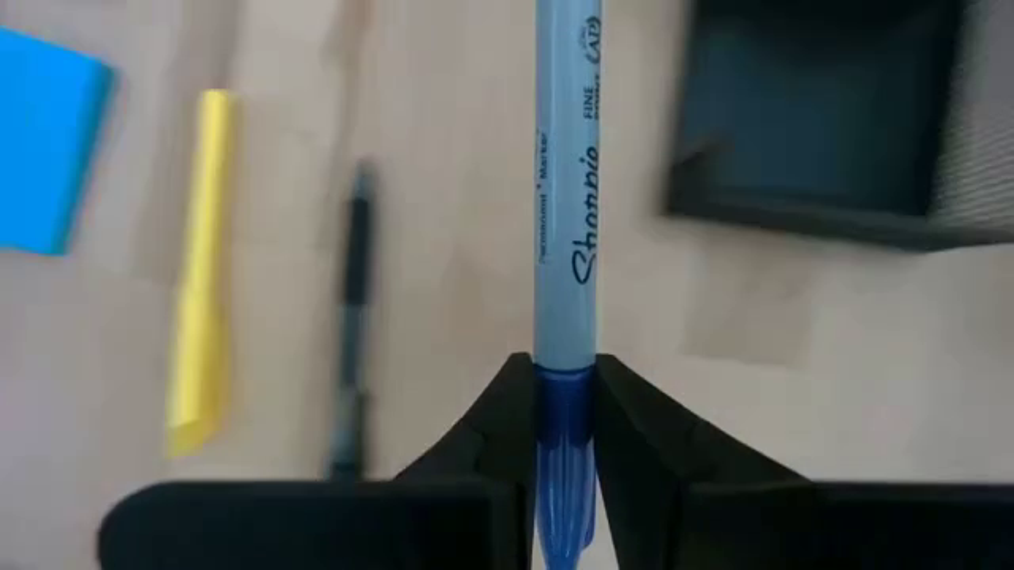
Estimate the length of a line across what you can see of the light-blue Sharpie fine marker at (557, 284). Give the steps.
Real size ≈ 1.1 cm
Endpoints: (535, 284), (594, 285)
Apparent size = sqrt((594 - 535)^2 + (285 - 284)^2) = 59 px
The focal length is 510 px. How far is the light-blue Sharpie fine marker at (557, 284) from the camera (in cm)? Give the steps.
Depth = focal length * real size / apparent size = 510 * 1.1 / 59 = 9.5 cm
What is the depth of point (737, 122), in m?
0.192
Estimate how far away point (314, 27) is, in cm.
19.9
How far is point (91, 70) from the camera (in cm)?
19.1
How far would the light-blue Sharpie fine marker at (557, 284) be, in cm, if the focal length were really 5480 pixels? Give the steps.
Depth = focal length * real size / apparent size = 5480 * 1.1 / 59 = 102.2 cm
